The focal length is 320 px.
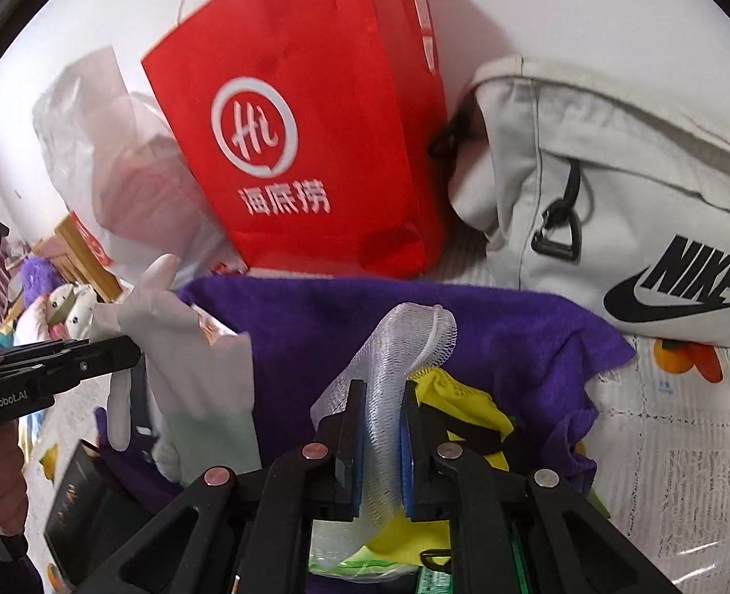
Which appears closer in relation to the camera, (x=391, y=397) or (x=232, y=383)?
(x=391, y=397)

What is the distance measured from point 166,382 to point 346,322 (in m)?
0.141

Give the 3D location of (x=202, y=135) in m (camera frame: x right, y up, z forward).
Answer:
(-0.144, 0.143, 0.225)

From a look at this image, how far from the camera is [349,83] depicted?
159mm

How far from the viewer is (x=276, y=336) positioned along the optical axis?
0.261 m

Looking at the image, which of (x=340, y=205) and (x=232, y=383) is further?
(x=340, y=205)

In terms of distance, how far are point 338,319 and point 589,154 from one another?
212 mm

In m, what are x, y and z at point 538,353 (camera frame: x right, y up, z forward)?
(0.103, -0.033, 0.166)

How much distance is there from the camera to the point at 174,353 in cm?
15.2

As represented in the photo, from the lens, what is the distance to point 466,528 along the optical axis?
49 millimetres

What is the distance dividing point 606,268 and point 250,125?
0.265 m

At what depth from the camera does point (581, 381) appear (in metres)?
0.143

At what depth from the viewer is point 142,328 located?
14.3 centimetres

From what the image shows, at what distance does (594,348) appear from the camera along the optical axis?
0.156 meters

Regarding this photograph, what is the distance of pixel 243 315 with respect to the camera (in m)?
0.276

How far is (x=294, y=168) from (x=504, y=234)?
162mm

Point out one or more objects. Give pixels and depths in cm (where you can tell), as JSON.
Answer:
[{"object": "grey Nike bag", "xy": [630, 206], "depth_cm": 12.9}, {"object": "white mesh pouch", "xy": [399, 355]}]
